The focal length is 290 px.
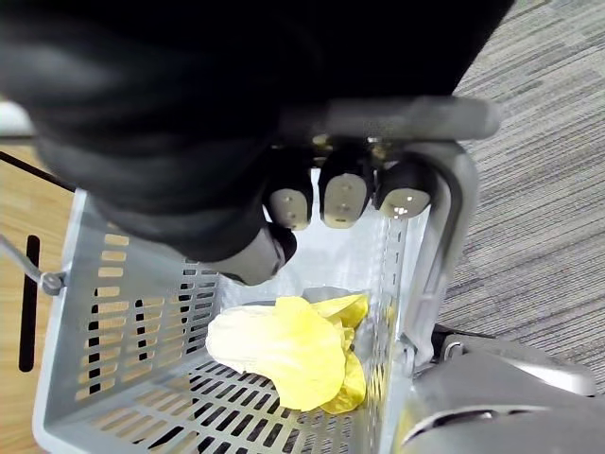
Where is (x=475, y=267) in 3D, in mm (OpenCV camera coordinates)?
(327, 53, 519)

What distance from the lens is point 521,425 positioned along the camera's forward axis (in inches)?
2.94

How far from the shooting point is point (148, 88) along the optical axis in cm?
4.2

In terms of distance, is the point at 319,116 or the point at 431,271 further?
the point at 431,271

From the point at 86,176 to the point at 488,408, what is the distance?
11.4 cm

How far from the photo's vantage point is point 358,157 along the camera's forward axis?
76mm

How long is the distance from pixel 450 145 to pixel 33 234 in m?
0.478

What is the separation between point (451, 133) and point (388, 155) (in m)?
0.015

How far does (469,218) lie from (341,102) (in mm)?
46

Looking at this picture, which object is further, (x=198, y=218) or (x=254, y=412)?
(x=254, y=412)

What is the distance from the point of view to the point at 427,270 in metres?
0.089

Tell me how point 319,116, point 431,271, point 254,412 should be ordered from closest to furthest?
1. point 319,116
2. point 431,271
3. point 254,412

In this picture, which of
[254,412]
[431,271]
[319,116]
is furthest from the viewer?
[254,412]

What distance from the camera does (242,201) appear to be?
6.7cm

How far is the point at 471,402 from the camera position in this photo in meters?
0.084

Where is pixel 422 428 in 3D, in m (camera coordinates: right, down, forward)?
(0.040, 0.060, 0.089)

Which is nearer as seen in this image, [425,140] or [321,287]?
[425,140]

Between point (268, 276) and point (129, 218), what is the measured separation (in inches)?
2.07

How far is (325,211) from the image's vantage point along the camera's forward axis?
9.2 cm

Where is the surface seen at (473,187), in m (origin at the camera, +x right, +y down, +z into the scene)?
(0.043, -0.012, 0.069)

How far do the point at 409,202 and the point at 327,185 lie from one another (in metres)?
0.024

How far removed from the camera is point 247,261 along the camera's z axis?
87 mm

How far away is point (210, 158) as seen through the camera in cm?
5.4
